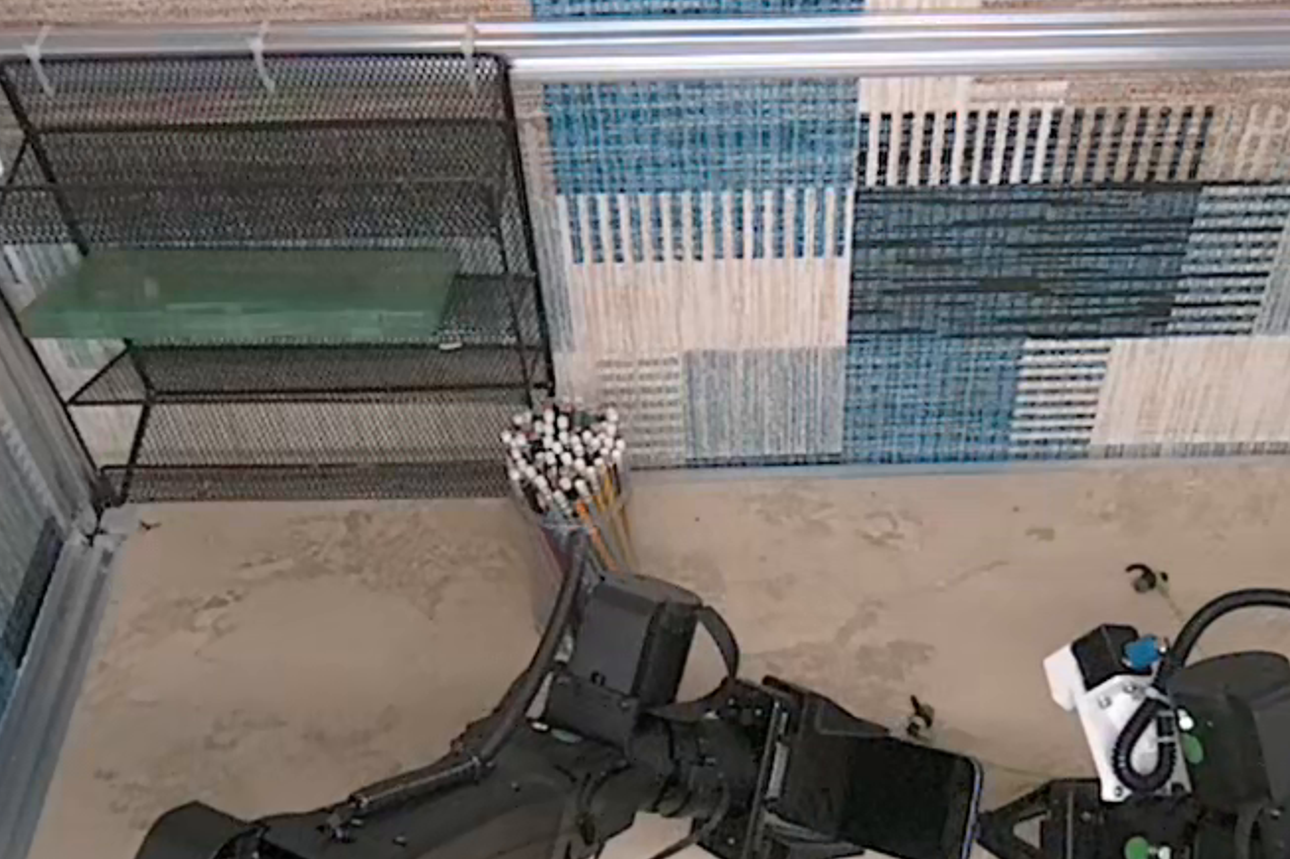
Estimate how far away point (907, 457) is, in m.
1.270
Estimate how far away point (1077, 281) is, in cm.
113.8
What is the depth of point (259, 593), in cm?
116.4
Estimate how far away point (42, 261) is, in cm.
109.8
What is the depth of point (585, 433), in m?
0.997
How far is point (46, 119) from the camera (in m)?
0.968
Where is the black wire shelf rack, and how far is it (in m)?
(299, 273), 1.085 m
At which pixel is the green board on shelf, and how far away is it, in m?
(87, 295), 1.040 m
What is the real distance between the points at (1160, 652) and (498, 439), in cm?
46.0
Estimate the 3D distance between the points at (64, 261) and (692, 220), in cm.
45.9
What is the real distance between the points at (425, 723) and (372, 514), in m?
0.217
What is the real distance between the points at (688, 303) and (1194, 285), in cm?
38.9
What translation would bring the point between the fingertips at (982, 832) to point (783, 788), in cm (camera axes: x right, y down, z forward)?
-11.5, -2.8, -2.3
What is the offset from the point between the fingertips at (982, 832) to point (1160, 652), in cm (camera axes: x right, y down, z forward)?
8.0, -10.5, -7.9
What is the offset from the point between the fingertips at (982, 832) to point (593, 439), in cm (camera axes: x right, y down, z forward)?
-23.7, -24.2, 13.0
